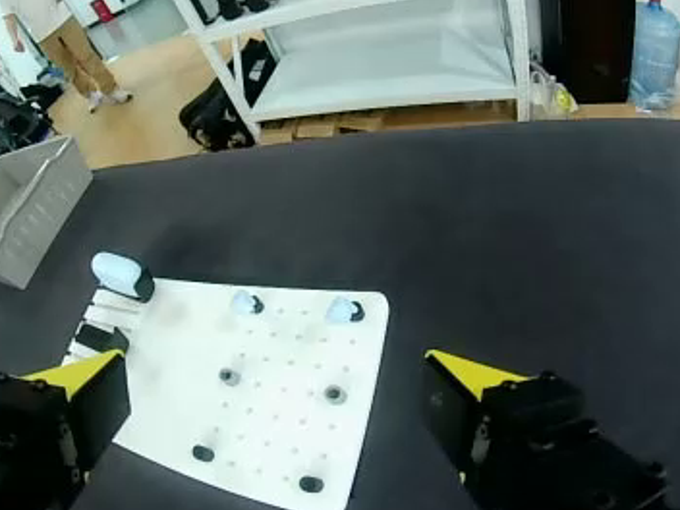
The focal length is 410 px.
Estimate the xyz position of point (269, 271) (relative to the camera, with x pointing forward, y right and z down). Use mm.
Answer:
(339, -59, 14)

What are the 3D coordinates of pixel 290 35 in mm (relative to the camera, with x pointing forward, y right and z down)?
(1807, -222, -1082)

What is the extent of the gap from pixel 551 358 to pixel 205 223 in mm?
333

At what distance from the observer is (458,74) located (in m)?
1.382

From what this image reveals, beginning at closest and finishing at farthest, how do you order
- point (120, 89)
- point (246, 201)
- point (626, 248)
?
1. point (626, 248)
2. point (246, 201)
3. point (120, 89)

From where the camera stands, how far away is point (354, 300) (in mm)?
298

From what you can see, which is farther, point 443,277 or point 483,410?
point 443,277

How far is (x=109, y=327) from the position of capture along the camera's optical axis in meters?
0.344

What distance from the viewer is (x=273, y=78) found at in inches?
69.26

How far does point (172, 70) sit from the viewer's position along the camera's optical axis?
2662 mm

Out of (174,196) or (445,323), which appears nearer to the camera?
(445,323)

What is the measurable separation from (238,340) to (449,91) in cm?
131.3

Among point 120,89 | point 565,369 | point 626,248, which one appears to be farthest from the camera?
point 120,89

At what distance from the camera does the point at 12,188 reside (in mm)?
627

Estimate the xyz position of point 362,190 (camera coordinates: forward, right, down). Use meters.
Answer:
(0.363, 0.020, -0.058)

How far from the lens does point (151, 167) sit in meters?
0.496

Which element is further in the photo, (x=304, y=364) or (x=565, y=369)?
(x=304, y=364)

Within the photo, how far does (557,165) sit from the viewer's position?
31.6cm

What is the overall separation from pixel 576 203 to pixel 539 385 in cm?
26.7

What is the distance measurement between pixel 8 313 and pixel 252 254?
1.216 ft

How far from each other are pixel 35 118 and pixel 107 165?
0.620m

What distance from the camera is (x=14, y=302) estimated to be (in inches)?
16.45

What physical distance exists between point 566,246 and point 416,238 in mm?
120
